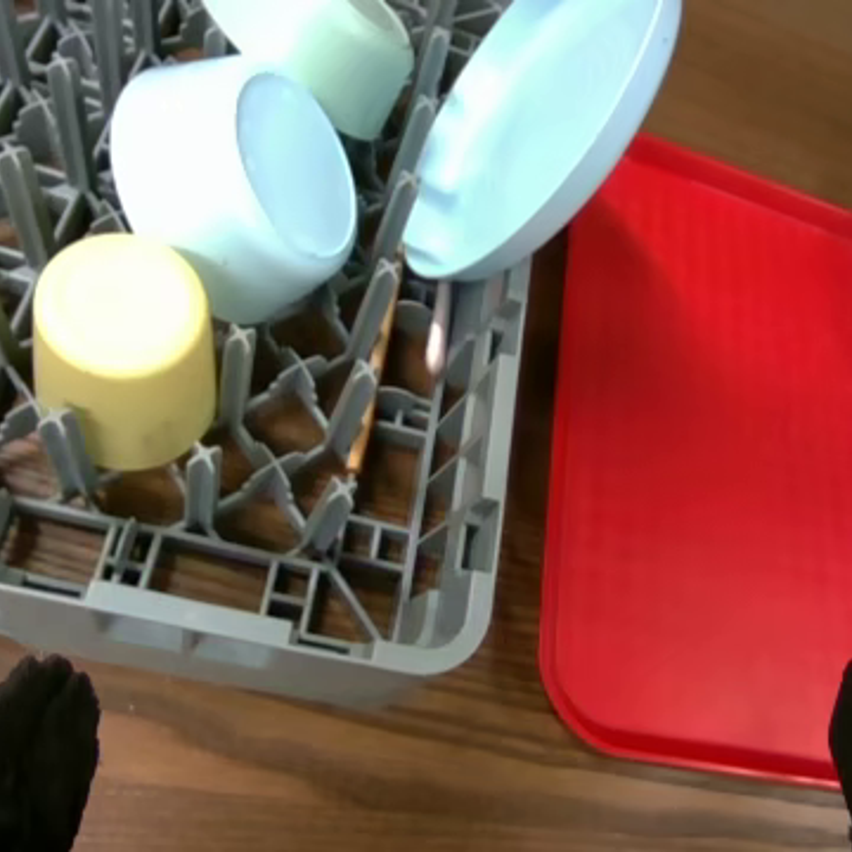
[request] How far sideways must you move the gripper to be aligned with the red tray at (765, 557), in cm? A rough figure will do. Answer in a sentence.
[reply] The lateral move that lines the hand up with the red tray at (765, 557) is 18 cm right.
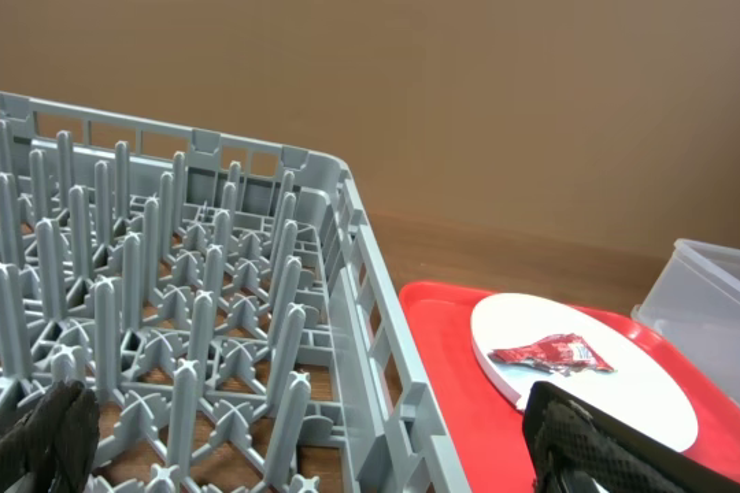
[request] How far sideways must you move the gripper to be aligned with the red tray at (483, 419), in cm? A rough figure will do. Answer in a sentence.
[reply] The lateral move that lines the hand up with the red tray at (483, 419) is 13 cm right.
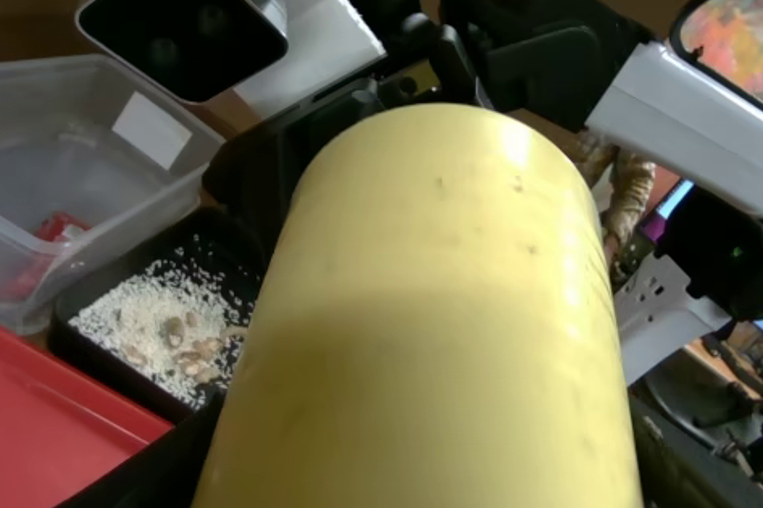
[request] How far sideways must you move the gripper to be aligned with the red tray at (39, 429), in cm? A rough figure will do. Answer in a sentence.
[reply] The lateral move that lines the hand up with the red tray at (39, 429) is 27 cm left.
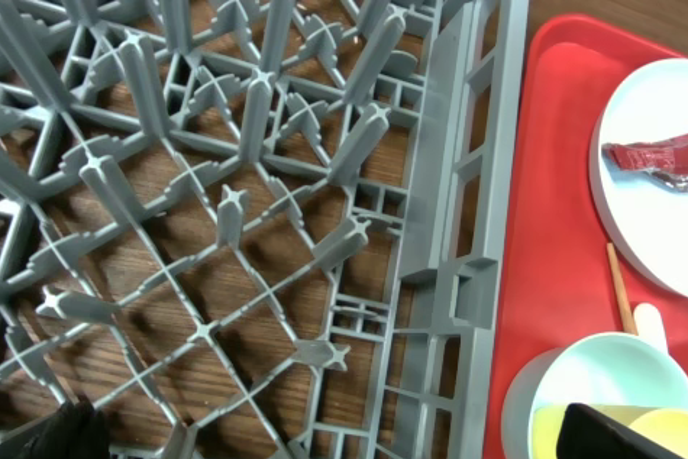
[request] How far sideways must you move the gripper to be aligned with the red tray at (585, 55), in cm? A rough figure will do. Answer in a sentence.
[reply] The lateral move that lines the hand up with the red tray at (585, 55) is 19 cm right.
